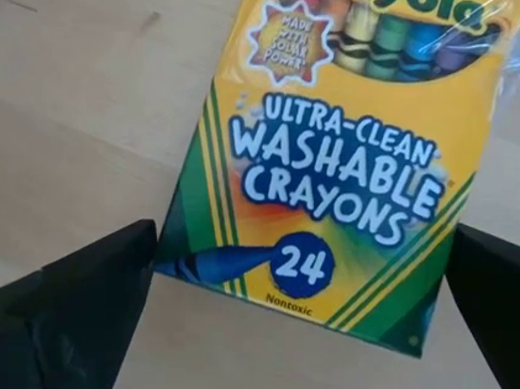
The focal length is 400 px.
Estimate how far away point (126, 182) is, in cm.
13.0
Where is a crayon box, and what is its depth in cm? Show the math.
Location: (345, 156)
Opposite edges: (210, 88), (473, 178)
Span in pixels = √((473 − 210)² + (178 − 88)²) = 278 px
Real span ≈ 7.0 cm
Depth = focal length × real span / span in pixels = 400 × 7.0 / 278 = 10.1 cm
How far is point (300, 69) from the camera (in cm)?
10.1
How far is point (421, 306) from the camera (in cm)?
9.8
